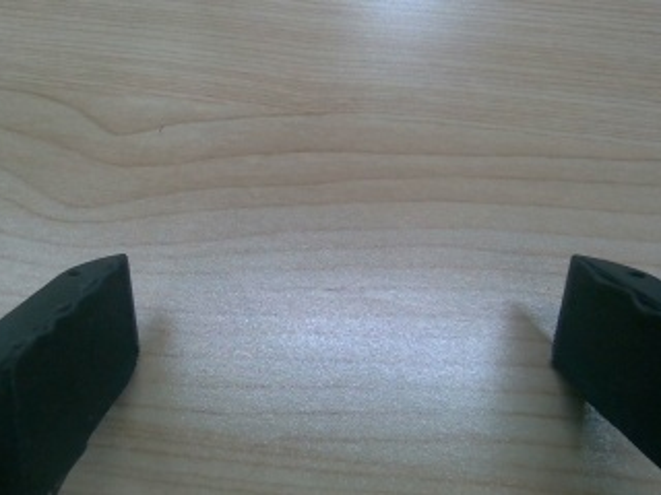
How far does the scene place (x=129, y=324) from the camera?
0.08 meters

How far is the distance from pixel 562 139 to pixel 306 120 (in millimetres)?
72

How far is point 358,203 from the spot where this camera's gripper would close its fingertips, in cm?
2.1

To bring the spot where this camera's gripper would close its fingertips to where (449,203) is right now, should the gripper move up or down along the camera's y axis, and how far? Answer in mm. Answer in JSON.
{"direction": "up", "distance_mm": 20}

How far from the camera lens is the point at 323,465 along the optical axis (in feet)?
0.29

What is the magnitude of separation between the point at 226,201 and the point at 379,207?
0.04 metres

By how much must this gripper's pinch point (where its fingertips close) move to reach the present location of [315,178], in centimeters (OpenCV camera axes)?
(-0.6, -2.7, 0.6)

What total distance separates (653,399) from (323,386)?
0.185ft

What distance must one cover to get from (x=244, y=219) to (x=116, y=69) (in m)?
0.07

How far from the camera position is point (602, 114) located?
133mm

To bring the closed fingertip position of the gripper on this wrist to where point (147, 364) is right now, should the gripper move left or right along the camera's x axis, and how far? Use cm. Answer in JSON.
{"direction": "left", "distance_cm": 4.2}

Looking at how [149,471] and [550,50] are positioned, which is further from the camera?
[550,50]

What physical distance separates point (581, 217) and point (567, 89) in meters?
0.04

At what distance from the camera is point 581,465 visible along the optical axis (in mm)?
91

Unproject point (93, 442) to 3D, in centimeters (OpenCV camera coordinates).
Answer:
(-4.8, 4.0, 8.7)

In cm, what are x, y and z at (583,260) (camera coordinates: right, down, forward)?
(4.5, 0.2, 8.2)

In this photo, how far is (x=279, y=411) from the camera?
9.2 centimetres

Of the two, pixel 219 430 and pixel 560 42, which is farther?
pixel 560 42

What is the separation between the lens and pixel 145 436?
0.09 m

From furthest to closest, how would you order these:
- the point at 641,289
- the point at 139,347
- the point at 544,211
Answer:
the point at 544,211 > the point at 139,347 > the point at 641,289

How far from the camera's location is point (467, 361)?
0.10m

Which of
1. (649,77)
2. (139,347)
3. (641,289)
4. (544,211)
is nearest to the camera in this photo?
(641,289)

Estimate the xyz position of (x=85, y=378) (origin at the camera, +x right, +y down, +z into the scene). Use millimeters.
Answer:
(-39, 21, 68)

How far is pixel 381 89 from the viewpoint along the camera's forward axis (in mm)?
134

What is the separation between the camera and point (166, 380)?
94mm

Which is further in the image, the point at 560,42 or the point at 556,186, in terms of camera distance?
the point at 560,42

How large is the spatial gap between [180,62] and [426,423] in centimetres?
12.2
